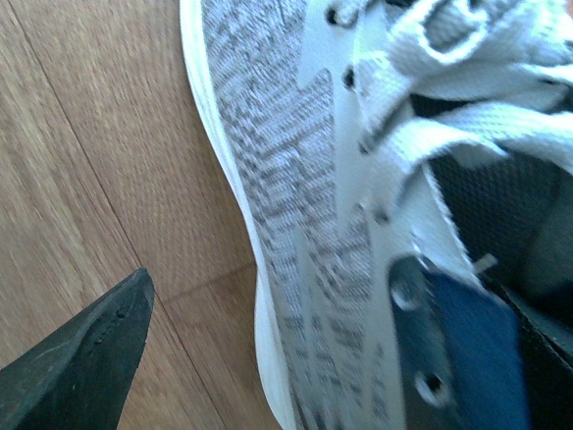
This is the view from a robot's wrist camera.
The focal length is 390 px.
Q1. How far to go forward till I'm level with the grey sneaker at pixel (x=284, y=185)? No need to be exact.
A1. 9mm.

Q2. From the jaws, how far left or right is the grey sneaker at pixel (x=284, y=185)? No need to be exact.
A2. 6mm left.

